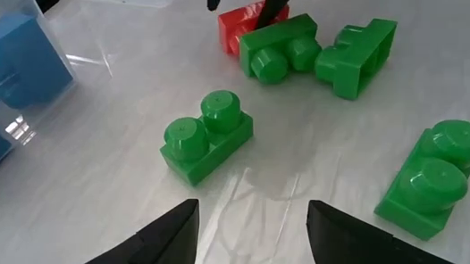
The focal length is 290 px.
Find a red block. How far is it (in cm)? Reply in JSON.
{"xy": [238, 20], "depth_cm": 25.5}
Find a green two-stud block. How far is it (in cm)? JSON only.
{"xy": [349, 62], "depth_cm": 20.9}
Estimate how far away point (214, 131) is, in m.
0.199
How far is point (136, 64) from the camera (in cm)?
29.0
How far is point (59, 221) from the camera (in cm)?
20.4
